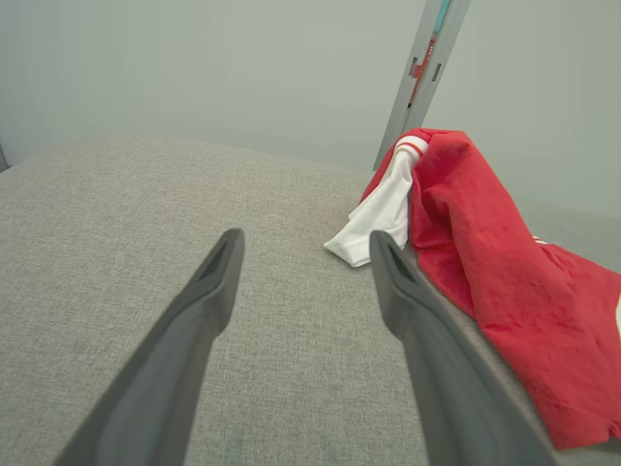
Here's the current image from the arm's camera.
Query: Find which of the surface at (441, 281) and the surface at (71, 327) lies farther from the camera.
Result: The surface at (441, 281)
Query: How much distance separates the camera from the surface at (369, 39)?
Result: Approx. 0.616 meters
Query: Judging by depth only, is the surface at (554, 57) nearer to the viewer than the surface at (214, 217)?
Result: No
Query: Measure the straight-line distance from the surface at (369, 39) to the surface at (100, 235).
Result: Approx. 0.610 meters
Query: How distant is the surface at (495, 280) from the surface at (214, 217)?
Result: Approx. 0.233 meters
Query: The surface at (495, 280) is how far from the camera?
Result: Approx. 0.227 meters
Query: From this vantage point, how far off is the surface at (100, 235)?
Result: Approx. 0.248 meters
